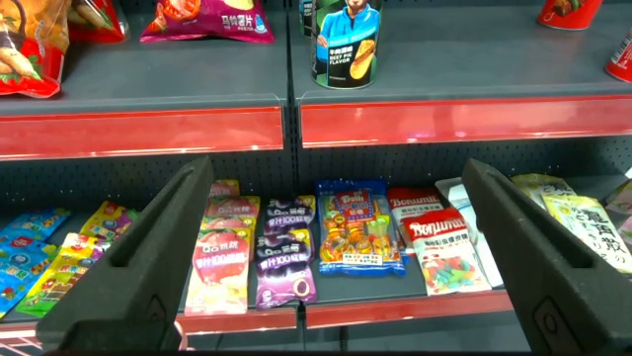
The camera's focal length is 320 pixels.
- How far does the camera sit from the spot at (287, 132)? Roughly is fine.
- around 0.30 m
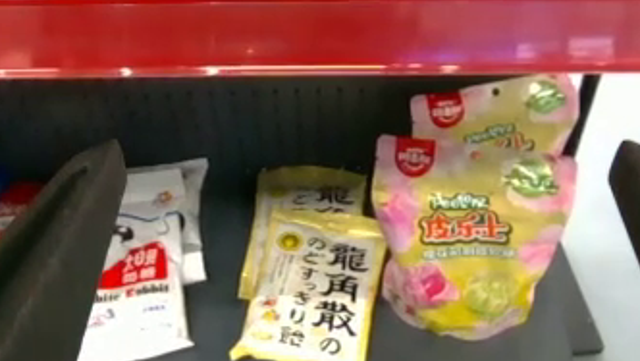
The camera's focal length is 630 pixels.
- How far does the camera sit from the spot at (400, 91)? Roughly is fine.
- around 0.74 m
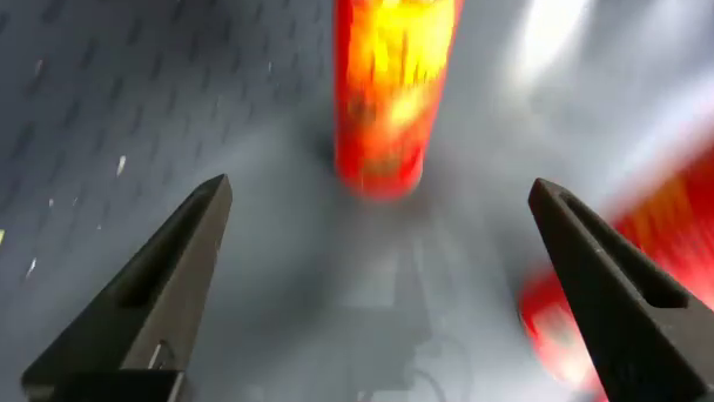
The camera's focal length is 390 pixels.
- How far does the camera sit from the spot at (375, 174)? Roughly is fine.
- around 0.25 m
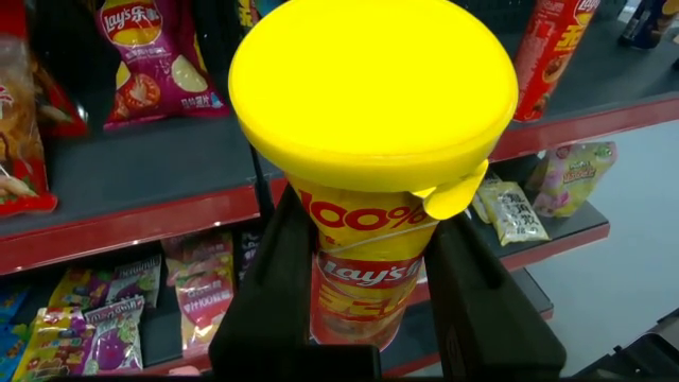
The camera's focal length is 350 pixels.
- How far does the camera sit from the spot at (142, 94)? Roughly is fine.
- around 0.46 m
